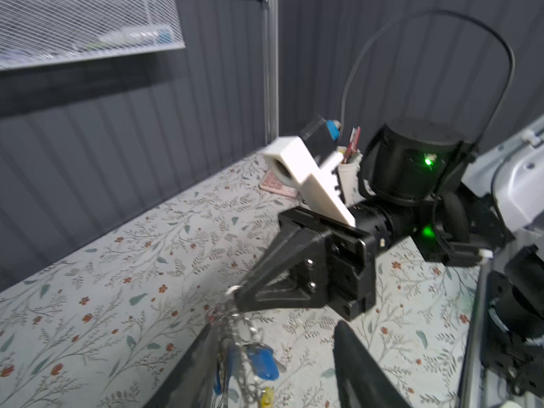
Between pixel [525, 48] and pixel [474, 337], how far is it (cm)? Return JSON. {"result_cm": 51.1}
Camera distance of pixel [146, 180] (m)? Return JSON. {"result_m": 0.624}
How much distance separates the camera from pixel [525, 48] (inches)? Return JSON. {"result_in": 17.1}
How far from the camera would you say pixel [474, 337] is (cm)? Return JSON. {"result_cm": 37.1}
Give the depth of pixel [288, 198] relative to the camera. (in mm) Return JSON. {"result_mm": 658}
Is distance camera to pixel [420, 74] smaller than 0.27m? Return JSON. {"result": false}
